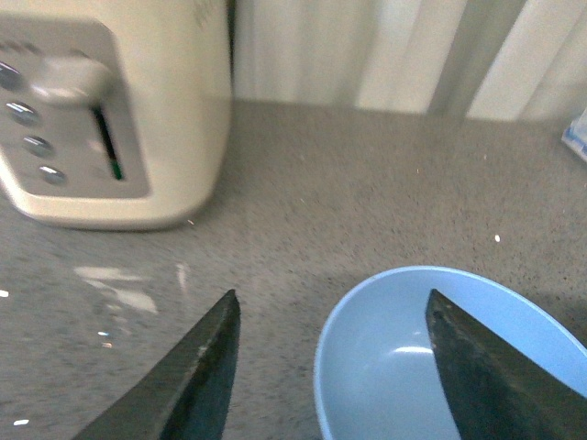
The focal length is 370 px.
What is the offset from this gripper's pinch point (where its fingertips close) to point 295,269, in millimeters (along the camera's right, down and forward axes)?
(-7, 16, 215)

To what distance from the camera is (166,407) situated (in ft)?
0.200

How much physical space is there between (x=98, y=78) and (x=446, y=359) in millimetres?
223

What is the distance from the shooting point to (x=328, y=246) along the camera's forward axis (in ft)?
1.129

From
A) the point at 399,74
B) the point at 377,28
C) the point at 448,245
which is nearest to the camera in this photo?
the point at 448,245

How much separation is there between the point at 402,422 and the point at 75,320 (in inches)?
9.03

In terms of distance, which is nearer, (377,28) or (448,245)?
(448,245)

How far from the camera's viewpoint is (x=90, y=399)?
0.217m

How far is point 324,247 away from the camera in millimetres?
341

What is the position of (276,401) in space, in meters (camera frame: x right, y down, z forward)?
(-0.010, 0.108, 0.224)

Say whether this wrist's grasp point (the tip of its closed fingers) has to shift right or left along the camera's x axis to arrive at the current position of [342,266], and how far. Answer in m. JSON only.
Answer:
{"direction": "right", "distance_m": 0.035}

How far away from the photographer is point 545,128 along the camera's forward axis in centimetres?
52.7

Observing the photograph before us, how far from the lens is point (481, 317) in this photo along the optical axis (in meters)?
0.228

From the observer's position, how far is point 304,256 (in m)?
0.331

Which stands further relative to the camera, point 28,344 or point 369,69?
point 369,69

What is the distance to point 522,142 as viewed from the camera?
0.527 meters

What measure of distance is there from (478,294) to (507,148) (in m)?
0.380

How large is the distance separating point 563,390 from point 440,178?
43.0cm

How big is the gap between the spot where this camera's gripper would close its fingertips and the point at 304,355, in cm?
16.4

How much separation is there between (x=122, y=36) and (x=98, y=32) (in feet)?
0.039

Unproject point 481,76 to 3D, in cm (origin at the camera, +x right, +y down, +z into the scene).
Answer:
(24.9, -19.7, 47.8)

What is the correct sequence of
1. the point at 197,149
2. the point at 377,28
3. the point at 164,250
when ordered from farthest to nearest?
the point at 377,28 > the point at 164,250 > the point at 197,149

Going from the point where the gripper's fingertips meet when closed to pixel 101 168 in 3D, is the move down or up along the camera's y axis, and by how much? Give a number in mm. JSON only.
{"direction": "up", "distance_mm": 60}

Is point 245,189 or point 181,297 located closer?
point 181,297

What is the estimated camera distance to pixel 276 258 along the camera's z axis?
324 millimetres

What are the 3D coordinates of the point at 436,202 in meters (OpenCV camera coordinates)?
(0.165, -0.027, 0.422)

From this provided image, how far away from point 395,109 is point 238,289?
33.9cm
